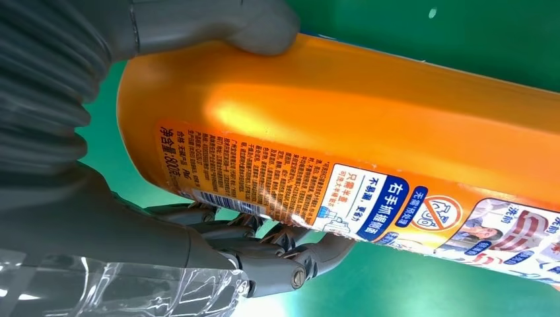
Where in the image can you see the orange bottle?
(370, 106)

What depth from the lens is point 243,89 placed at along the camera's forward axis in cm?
9.9
